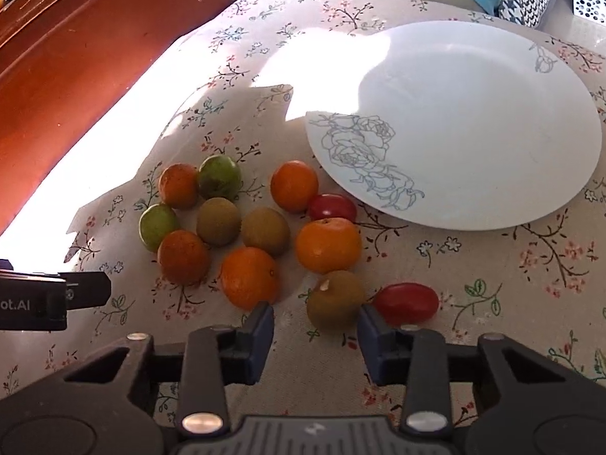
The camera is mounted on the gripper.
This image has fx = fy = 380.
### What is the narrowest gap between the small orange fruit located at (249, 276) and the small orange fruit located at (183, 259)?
2.2 cm

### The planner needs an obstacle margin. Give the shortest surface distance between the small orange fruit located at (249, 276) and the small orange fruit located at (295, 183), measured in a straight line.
3.5 cm

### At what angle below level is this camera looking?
55 degrees

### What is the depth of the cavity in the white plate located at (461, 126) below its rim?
1.3 cm

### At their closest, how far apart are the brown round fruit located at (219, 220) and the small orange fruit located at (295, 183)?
2.2 cm

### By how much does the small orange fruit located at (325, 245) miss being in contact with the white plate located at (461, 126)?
2.0 cm

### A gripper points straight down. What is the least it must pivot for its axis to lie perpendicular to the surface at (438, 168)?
5 degrees

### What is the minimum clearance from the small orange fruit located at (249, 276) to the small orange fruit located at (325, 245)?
1.1 cm

